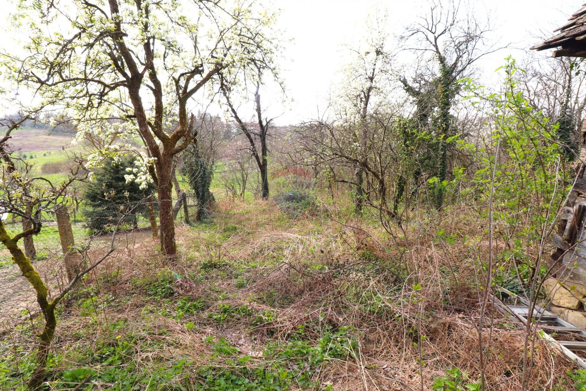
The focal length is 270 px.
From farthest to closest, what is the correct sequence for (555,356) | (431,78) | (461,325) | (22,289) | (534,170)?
(431,78), (22,289), (534,170), (461,325), (555,356)

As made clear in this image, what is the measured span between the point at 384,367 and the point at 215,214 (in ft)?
32.0

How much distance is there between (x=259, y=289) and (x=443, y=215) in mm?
4528

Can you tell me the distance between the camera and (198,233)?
8.09 metres

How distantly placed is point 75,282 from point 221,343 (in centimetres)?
175

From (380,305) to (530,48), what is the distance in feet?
13.6

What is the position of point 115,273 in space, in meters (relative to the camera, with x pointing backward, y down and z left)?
(-5.23, 1.52, 3.49)

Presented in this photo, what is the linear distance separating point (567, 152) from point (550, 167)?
231 inches

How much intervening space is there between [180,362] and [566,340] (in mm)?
4450

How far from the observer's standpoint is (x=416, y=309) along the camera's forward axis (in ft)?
11.2

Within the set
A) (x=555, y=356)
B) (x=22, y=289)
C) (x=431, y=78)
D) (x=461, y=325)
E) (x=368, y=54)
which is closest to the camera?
(x=555, y=356)

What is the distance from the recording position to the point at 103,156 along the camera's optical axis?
5.63 meters

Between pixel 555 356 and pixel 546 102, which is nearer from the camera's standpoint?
pixel 555 356

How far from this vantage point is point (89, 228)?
997cm

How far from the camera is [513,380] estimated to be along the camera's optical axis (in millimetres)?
2506

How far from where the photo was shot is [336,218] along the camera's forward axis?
703cm

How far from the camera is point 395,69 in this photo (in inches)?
444

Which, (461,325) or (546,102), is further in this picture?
(546,102)

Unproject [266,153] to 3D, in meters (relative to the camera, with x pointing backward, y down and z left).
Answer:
(-15.27, -2.41, 1.50)

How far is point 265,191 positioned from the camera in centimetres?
1483

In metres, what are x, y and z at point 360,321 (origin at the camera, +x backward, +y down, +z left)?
(-3.65, 1.73, -0.92)

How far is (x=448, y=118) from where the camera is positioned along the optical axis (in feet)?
30.3

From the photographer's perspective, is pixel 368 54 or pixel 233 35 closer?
pixel 233 35
